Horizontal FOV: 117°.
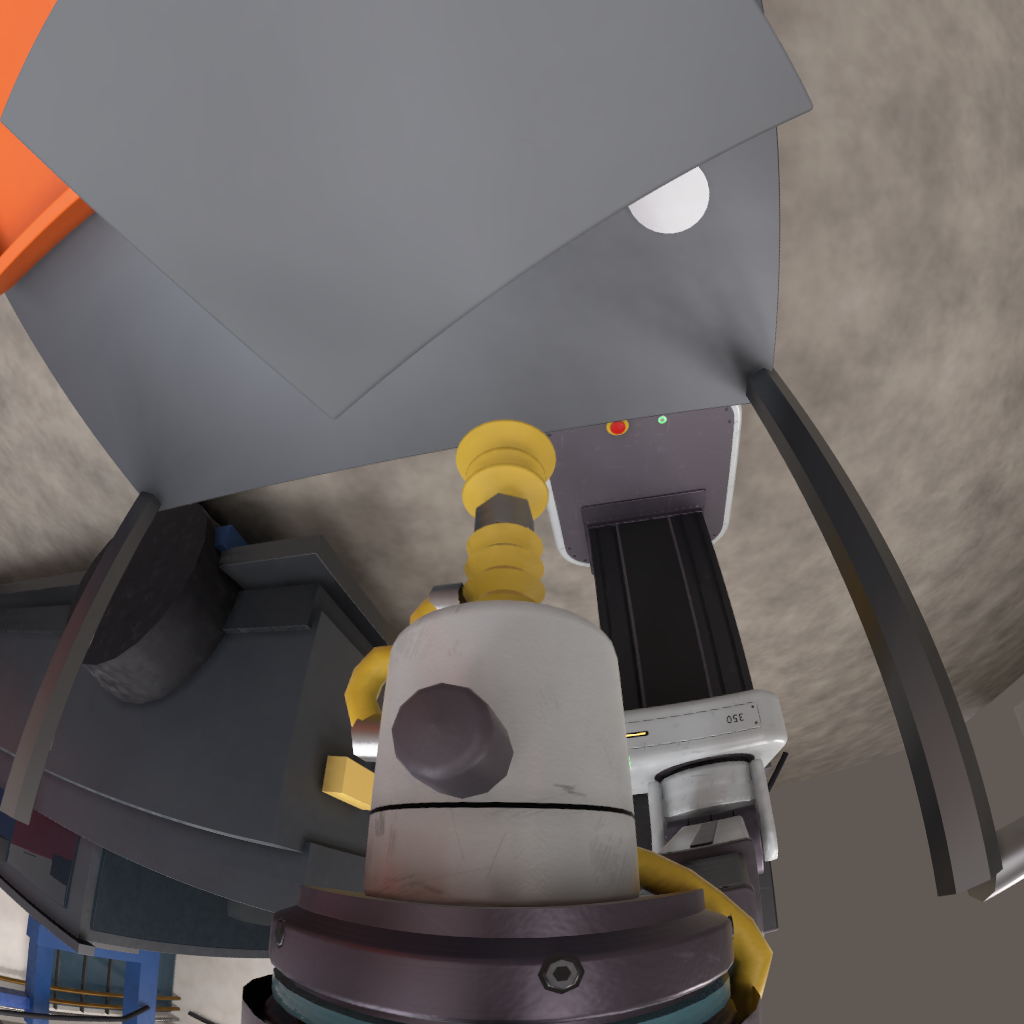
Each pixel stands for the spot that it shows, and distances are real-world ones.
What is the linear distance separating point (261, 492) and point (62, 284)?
1.314 m

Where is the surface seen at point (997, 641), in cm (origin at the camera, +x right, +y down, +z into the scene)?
(405.5, 108.2, 266.8)

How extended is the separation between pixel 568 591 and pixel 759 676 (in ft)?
5.062

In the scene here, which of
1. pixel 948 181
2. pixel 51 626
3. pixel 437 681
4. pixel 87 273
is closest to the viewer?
pixel 437 681

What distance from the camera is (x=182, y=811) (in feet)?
2.940

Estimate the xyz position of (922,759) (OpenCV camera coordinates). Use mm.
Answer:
(201, 121, 165)

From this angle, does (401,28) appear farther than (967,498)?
No

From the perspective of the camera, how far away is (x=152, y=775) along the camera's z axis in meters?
0.974

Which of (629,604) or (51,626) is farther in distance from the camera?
(51,626)

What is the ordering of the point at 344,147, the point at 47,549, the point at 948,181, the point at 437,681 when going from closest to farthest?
1. the point at 437,681
2. the point at 344,147
3. the point at 948,181
4. the point at 47,549

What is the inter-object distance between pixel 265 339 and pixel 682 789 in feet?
2.397

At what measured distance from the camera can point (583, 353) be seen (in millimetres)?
380

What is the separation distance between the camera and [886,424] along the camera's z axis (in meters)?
1.285

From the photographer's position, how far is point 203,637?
1207 mm

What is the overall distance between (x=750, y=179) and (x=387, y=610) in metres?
1.993

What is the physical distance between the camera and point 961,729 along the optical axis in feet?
0.526

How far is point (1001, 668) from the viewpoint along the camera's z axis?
321.6cm

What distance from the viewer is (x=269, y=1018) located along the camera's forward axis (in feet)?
0.101

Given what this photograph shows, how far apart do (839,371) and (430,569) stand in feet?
4.967

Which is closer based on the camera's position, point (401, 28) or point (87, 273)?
point (401, 28)

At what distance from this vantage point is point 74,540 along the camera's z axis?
175.5 cm

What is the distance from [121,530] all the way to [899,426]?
1936mm

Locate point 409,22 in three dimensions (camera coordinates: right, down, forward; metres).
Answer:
(-0.024, -0.115, 0.076)
